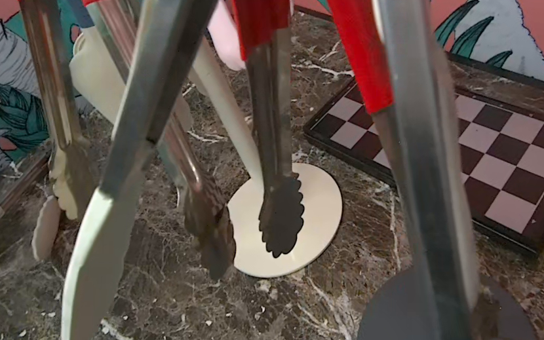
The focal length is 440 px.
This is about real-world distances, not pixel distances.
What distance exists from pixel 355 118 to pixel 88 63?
0.30 metres

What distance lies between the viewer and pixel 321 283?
435 mm

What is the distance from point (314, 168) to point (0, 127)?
55.0 centimetres

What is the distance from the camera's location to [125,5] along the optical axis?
0.25m

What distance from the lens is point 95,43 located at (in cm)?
31.0

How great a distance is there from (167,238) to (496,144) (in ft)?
1.24

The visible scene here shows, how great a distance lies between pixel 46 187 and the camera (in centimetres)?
67.5

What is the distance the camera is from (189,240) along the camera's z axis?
0.53 m

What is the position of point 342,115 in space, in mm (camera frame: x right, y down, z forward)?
(89, -63, 530)

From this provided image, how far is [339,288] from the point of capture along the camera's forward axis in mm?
426

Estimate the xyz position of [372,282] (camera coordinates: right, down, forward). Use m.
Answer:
(0.097, 0.095, 0.418)

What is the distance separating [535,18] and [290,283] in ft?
1.34

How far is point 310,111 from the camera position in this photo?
0.60 metres

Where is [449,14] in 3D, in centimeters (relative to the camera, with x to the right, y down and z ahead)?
(25.4, -20.5, 58.1)

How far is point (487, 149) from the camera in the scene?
1.408ft

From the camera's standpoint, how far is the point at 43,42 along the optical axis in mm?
293
